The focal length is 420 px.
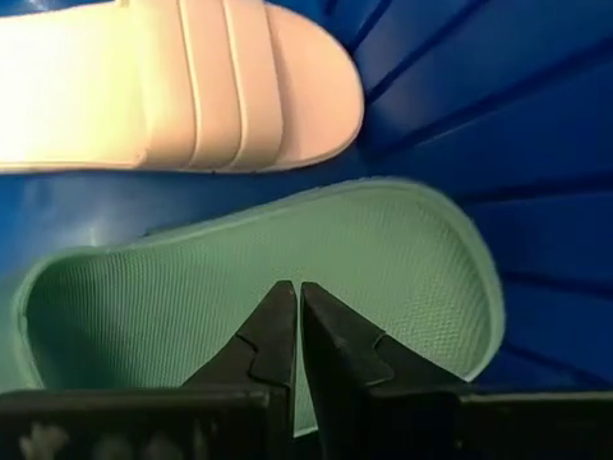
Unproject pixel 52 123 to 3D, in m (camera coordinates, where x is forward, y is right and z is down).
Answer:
(0.197, -0.128, -0.054)

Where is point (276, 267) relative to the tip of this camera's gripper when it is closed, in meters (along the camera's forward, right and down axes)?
(0.040, -0.011, -0.004)

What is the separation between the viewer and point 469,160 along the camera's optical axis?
16.6 centimetres

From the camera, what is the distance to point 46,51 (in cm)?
19.7

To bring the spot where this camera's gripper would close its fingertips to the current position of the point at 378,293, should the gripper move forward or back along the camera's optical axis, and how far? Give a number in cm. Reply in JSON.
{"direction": "forward", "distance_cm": 4.3}

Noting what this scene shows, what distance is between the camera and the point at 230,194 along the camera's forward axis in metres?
0.239

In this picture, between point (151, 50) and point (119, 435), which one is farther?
point (151, 50)

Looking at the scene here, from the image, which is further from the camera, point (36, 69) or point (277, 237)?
point (36, 69)

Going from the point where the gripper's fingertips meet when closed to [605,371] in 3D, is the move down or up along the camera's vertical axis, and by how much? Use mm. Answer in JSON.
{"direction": "down", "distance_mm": 25}

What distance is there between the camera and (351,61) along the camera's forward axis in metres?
0.234

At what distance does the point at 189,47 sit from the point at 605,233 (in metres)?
0.176

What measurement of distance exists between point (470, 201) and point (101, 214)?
0.187 meters

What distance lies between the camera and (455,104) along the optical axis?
0.542ft

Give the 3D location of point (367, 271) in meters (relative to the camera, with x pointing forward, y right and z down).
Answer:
(0.152, 0.021, 0.015)

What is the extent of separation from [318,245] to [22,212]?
17.3 cm

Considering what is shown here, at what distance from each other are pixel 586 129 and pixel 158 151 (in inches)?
6.38

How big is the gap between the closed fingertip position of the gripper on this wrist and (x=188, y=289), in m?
0.053

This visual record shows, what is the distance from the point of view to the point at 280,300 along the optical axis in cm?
9.2

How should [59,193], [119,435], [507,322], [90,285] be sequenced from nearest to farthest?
[119,435]
[90,285]
[507,322]
[59,193]

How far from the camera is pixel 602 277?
12.7cm

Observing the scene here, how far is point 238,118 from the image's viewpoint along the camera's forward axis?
199 millimetres

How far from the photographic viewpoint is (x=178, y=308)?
14.3cm

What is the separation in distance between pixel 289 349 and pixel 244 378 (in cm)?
1.2

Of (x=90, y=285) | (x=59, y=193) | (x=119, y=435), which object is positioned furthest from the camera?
(x=59, y=193)

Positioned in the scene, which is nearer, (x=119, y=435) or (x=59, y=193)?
(x=119, y=435)

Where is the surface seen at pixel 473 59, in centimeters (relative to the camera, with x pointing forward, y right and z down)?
(14.9, 5.7, -5.9)

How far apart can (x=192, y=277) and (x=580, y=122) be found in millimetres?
126
